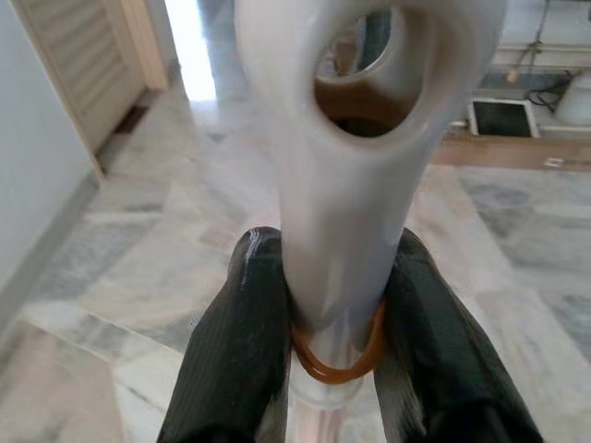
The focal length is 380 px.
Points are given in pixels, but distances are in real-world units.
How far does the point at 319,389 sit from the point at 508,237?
118.6 cm

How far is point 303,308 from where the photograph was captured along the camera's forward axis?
0.071m

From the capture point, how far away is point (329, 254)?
0.061m

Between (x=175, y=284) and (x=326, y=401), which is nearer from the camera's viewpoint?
(x=326, y=401)

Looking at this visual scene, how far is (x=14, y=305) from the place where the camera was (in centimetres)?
93.2

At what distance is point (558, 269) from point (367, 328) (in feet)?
3.886

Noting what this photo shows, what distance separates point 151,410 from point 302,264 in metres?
0.896

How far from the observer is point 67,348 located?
0.886m

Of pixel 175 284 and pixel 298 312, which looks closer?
pixel 298 312

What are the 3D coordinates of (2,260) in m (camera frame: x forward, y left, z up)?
(0.891, 0.705, -0.092)

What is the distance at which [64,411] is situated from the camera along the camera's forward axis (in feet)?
2.644

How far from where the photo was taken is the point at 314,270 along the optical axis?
0.064m

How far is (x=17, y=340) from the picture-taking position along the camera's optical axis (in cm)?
89.9

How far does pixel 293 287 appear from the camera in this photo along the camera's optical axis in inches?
2.77

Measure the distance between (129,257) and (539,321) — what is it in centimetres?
108.8

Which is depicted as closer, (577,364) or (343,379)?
(343,379)

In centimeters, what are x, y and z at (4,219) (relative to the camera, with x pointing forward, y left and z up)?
(89.0, 70.0, 0.7)

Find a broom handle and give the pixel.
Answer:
(342, 232)
